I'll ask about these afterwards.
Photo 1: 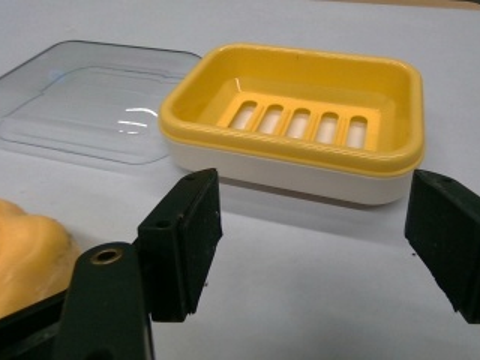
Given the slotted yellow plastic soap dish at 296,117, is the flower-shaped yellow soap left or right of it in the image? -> left
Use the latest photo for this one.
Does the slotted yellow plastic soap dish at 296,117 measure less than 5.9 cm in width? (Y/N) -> N
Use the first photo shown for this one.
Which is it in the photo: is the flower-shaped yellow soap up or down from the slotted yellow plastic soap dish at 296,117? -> down
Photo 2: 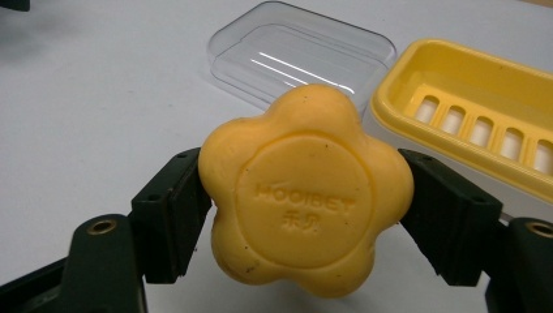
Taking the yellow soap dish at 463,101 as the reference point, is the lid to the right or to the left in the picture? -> left
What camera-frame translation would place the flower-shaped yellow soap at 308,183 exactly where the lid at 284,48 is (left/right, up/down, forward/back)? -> 0.0 cm left, 10.0 cm up, 17.5 cm forward
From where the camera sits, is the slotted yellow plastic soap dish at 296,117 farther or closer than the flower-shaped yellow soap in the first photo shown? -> farther
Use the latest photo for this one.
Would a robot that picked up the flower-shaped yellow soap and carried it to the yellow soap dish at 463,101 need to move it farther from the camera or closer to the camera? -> farther
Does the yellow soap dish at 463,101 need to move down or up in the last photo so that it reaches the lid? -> up
